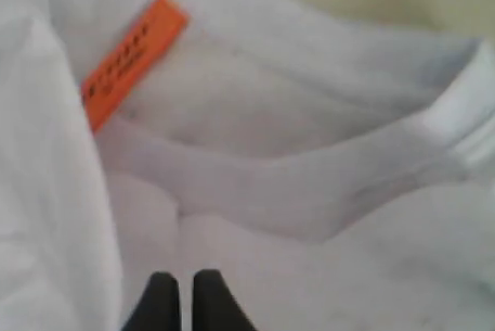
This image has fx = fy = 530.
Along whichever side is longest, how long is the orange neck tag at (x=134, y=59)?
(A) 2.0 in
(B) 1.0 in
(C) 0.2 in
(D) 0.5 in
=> (A)
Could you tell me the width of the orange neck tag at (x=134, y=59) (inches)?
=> 0.6 in
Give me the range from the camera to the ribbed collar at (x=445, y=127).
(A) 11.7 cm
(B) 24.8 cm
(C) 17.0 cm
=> (C)
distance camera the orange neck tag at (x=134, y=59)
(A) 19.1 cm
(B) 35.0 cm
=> (A)
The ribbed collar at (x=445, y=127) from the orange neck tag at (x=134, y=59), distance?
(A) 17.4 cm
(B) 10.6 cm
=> (B)
